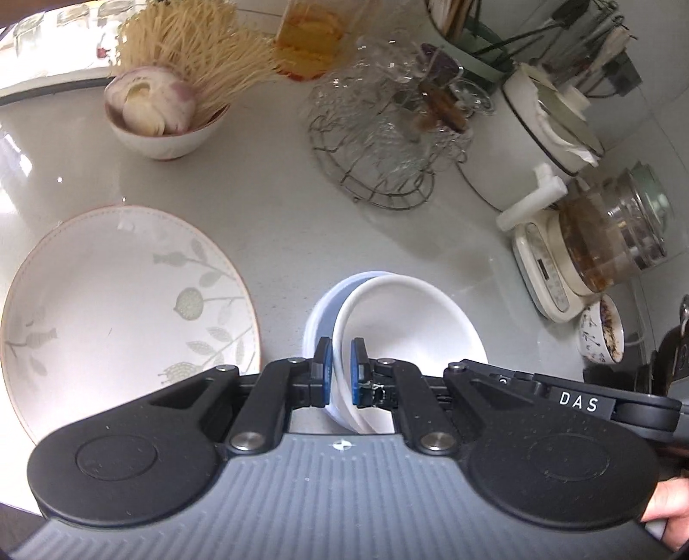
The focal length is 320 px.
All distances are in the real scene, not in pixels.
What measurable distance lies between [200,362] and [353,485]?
18.5cm

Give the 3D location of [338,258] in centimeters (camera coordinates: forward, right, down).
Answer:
(30.3, -0.6, -1.2)

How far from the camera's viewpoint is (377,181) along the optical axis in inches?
13.27

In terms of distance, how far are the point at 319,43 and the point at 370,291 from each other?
14.00 inches

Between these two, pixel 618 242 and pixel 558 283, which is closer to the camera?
pixel 618 242

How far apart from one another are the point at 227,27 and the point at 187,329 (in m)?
0.26

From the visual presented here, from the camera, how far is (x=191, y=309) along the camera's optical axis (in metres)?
0.21

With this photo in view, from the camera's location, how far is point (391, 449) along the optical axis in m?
0.06

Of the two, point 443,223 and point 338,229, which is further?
point 443,223

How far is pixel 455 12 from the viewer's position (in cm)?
29.7

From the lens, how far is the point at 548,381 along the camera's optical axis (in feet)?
0.43

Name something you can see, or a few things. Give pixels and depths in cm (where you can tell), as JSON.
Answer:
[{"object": "small cup", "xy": [601, 336], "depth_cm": 37.4}, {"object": "pale blue bowl", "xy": [321, 310]}, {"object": "white pot", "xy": [530, 142], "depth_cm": 33.9}, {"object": "plain white bowl", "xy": [414, 323], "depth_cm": 21.4}, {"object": "large white plate", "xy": [108, 302], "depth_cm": 19.3}]

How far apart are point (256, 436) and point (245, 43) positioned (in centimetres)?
29.8

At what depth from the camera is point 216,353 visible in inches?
7.95

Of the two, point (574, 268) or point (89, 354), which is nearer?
point (89, 354)

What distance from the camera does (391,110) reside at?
261 millimetres

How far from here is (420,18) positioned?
33.2 centimetres

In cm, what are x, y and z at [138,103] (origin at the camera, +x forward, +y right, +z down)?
(17.5, -14.9, -12.1)
